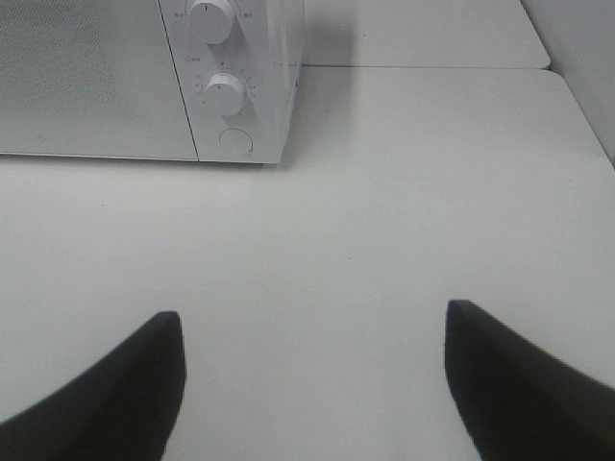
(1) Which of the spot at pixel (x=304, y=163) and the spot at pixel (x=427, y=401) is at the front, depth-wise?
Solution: the spot at pixel (x=427, y=401)
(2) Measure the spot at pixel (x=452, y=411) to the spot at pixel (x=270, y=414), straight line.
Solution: 5.3 inches
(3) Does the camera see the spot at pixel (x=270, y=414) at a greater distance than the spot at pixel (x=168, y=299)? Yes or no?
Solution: no
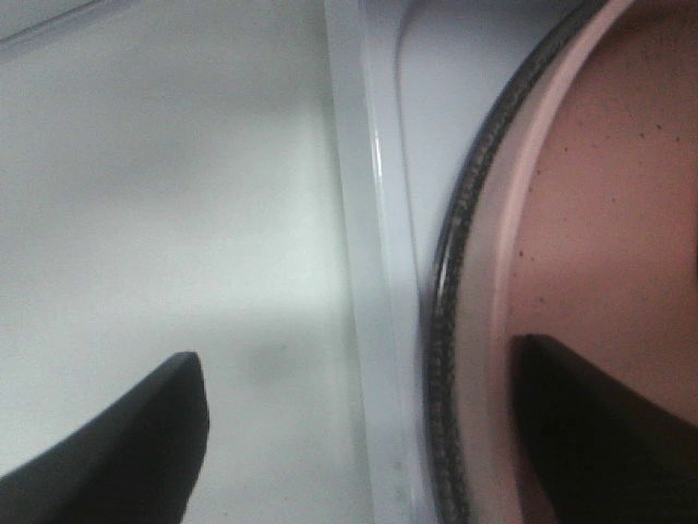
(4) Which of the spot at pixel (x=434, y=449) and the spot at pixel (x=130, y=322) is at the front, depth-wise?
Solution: the spot at pixel (x=434, y=449)
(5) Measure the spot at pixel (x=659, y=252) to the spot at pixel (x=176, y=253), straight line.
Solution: 5.3 inches
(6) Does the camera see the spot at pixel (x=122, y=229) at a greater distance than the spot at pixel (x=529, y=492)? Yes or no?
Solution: yes
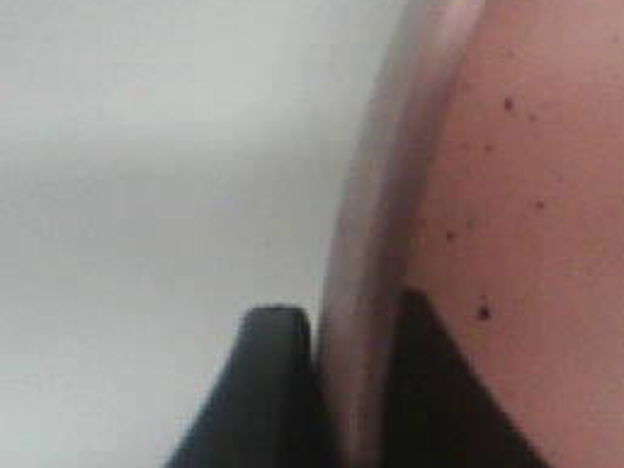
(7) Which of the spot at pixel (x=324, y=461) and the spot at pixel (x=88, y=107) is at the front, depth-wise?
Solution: the spot at pixel (x=324, y=461)
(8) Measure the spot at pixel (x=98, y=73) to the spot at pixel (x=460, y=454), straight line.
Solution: 4.5 inches
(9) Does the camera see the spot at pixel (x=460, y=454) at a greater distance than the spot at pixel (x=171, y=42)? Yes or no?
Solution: no
